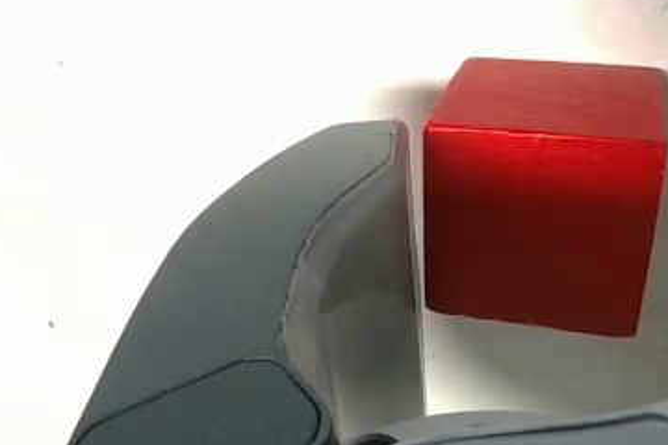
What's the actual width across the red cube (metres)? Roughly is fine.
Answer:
0.04
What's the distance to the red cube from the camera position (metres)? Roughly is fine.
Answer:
0.12
